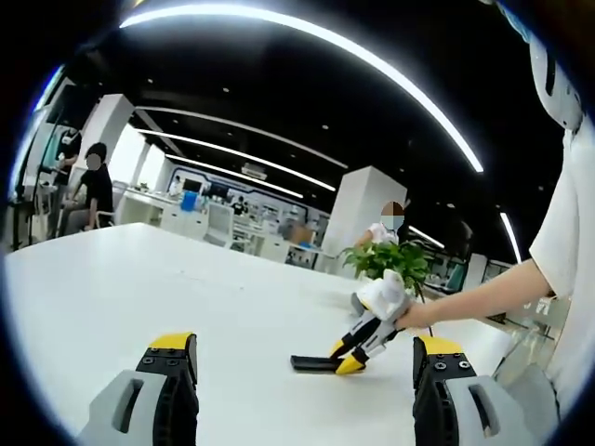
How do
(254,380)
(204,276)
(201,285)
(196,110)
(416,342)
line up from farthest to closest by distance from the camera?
(196,110) > (204,276) > (201,285) > (254,380) > (416,342)

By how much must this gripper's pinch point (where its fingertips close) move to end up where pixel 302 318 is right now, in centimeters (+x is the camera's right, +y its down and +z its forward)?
(-1.3, 16.5, 38.1)

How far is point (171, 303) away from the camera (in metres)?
0.326

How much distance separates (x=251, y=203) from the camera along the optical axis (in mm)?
4636

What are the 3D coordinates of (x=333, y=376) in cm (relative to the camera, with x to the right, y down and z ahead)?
(4.4, 24.3, 28.4)

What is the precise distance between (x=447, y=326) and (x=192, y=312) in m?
1.024

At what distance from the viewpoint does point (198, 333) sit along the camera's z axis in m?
0.282

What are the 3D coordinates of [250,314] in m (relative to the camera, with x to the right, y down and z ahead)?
(-0.137, 0.180, 0.431)

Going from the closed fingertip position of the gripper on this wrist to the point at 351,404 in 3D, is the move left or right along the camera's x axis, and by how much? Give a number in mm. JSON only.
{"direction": "right", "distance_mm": 69}

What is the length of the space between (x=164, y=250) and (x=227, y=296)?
14.78 inches

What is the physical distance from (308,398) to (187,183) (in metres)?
5.512

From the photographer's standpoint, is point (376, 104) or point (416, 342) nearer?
point (416, 342)

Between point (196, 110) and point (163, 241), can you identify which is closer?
point (163, 241)

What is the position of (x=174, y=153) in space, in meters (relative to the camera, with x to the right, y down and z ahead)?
(-3.891, -2.473, 4.354)

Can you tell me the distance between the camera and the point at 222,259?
0.811 m

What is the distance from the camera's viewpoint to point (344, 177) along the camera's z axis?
3954mm

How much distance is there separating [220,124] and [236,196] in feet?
6.373

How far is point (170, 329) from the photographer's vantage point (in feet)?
0.825

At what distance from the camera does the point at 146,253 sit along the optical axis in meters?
0.502

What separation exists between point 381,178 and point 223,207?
2686mm

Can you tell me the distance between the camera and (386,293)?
28.1 centimetres

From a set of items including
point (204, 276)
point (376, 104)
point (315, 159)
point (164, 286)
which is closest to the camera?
point (164, 286)

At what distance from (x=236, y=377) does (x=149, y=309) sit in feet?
0.706

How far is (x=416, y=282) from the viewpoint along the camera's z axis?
64.6cm

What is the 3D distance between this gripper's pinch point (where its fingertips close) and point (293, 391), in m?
0.202

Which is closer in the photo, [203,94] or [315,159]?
[203,94]

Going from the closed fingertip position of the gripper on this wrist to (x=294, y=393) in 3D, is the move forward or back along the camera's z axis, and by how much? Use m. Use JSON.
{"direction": "forward", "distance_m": 0.097}
